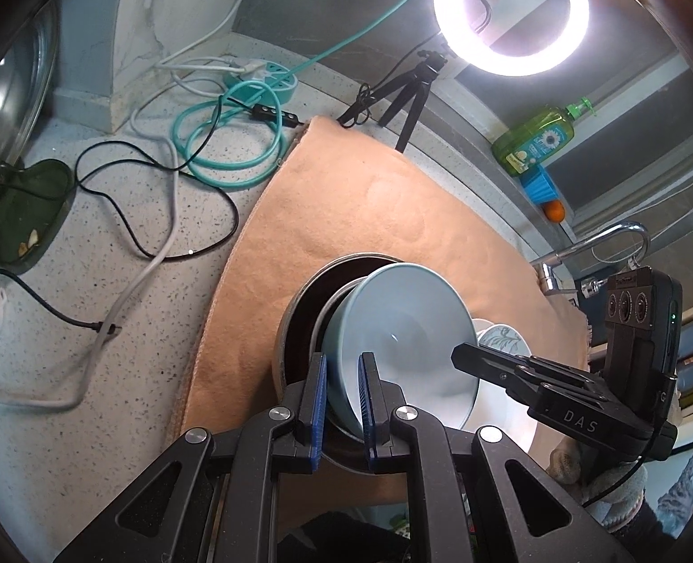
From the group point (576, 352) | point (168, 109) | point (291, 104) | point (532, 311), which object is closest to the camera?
point (168, 109)

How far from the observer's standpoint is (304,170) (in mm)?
267

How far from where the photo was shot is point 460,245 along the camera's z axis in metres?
0.37

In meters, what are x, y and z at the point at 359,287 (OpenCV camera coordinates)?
(0.006, 0.003, 0.134)

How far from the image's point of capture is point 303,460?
0.06m

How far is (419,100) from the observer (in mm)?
310

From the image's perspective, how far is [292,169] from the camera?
10.13 inches

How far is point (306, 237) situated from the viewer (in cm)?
24.4

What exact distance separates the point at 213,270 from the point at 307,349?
135 millimetres

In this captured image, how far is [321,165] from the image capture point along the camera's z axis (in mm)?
285

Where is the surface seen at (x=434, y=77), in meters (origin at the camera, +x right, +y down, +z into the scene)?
(0.120, -0.279, 0.285)

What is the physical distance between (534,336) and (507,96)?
520mm

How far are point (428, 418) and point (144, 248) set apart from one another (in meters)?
0.25

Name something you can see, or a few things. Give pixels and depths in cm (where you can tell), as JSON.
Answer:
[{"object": "counter", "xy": [80, 417]}, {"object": "pale blue bowl", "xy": [406, 337], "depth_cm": 16.9}, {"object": "steel bowls", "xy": [303, 332], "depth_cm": 14.4}]

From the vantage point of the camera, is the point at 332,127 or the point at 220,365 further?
the point at 332,127

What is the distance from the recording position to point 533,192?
0.53 m

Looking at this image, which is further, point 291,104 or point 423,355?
point 291,104

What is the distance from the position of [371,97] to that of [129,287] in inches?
14.22
